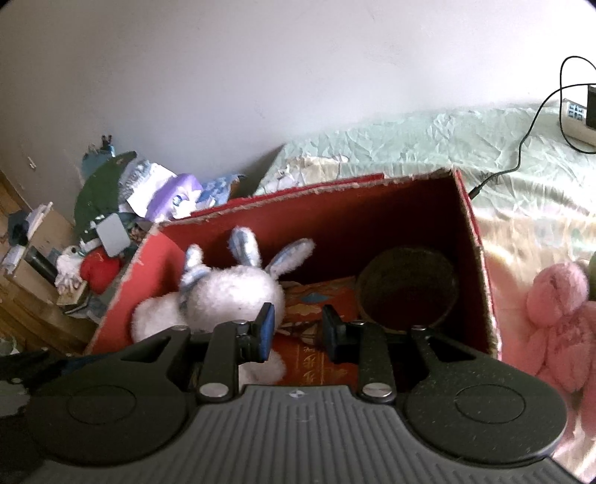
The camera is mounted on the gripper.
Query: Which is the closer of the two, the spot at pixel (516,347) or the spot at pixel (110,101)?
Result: I'd say the spot at pixel (516,347).
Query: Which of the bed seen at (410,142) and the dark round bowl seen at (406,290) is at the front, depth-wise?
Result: Looks like the dark round bowl.
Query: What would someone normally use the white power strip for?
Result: It's normally used to plug in several electrical devices at once.
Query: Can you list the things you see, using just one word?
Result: Toys, box, container, cable, gripper
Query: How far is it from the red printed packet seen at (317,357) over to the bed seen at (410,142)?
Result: Just about 15.3 inches.
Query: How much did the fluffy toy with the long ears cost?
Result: Can't tell from the photo.
